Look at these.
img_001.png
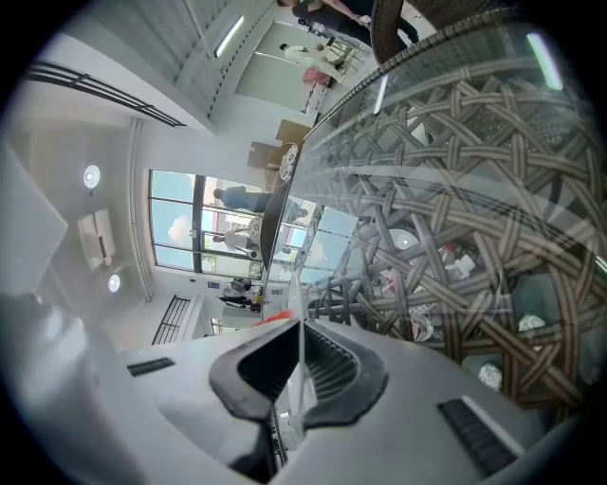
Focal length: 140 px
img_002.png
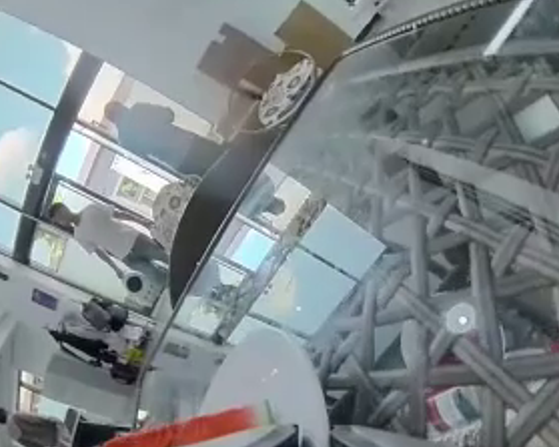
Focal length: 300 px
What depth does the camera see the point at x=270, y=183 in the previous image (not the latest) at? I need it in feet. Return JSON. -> {"estimate_ft": 9.9}
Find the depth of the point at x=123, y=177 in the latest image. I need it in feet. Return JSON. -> {"estimate_ft": 13.4}
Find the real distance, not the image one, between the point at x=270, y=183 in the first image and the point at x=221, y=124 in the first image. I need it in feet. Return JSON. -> {"estimate_ft": 6.7}
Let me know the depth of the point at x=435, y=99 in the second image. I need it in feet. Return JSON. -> {"estimate_ft": 0.6}
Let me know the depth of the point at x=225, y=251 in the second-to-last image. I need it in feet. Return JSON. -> {"estimate_ft": 14.0}
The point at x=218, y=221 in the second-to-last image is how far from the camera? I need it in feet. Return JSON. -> {"estimate_ft": 12.9}
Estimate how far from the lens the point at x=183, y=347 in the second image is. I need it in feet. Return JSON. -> {"estimate_ft": 1.3}
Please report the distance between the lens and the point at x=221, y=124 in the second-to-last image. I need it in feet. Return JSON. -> {"estimate_ft": 8.4}
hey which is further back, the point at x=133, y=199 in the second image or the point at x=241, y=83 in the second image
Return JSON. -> {"estimate": "point at x=133, y=199 in the second image"}
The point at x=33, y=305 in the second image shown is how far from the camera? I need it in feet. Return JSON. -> {"estimate_ft": 12.8}
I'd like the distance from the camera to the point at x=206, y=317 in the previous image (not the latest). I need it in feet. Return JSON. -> {"estimate_ft": 14.4}
